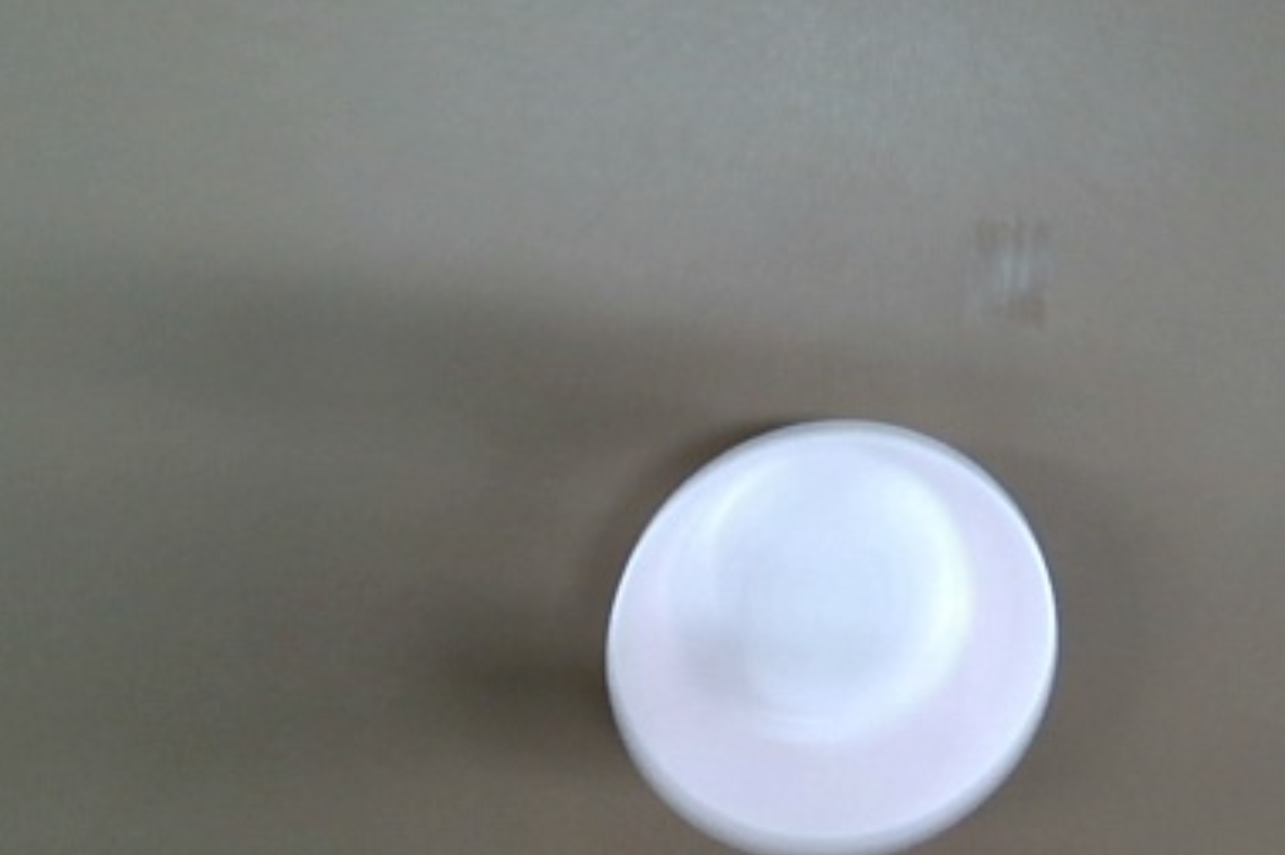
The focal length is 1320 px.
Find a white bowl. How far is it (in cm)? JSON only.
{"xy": [833, 616], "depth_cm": 39.3}
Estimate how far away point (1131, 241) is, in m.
0.37
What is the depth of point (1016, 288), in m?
0.38
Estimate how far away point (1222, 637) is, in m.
0.41
